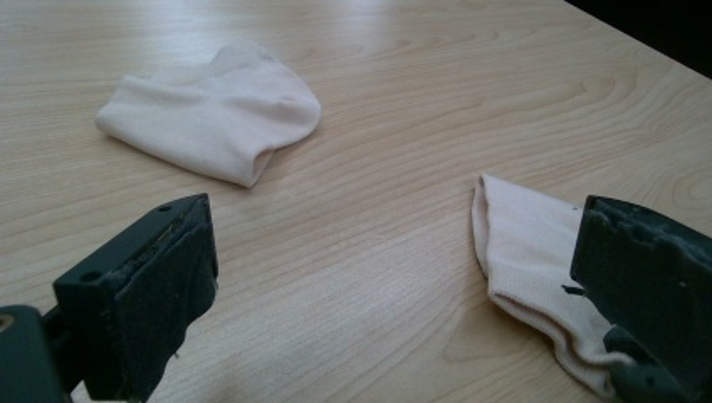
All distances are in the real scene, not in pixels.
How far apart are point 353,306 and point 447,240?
0.06 metres

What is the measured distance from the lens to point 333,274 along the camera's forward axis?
150 millimetres

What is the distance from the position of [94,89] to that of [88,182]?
0.07 meters

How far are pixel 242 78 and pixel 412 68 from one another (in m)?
0.14

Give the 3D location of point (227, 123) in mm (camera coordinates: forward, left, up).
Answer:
(176, 62, 38)

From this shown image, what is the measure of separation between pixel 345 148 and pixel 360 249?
0.07m

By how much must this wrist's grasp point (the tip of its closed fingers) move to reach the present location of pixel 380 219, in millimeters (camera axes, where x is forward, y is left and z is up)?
(63, -2, -2)

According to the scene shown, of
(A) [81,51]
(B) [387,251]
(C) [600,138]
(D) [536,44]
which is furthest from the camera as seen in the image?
(D) [536,44]

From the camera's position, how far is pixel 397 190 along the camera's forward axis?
0.19m

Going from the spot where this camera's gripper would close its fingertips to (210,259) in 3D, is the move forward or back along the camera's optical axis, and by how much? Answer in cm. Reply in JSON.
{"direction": "back", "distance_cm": 2.7}

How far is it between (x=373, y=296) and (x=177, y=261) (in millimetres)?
92

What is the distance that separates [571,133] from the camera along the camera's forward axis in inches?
10.54

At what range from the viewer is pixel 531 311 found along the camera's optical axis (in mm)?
144

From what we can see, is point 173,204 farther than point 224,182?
No

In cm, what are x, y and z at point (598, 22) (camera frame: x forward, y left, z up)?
(47.5, -32.2, 23.5)

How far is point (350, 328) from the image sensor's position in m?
0.14

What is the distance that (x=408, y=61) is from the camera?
11.56 inches

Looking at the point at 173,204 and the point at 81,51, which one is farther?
the point at 81,51

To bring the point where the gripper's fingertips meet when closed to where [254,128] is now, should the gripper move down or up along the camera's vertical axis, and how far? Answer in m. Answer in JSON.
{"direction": "up", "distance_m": 0.043}

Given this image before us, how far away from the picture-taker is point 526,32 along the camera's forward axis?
394 millimetres

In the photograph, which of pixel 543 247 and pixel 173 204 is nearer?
pixel 173 204

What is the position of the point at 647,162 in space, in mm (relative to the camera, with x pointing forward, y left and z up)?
(262, -213, 28)

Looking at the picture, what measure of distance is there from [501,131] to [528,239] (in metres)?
0.10

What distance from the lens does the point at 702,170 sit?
0.27 m

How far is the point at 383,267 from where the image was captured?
0.16 m

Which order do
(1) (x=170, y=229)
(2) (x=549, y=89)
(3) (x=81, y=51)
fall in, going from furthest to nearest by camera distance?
1. (2) (x=549, y=89)
2. (3) (x=81, y=51)
3. (1) (x=170, y=229)

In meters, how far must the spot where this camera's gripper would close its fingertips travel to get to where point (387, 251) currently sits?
0.05
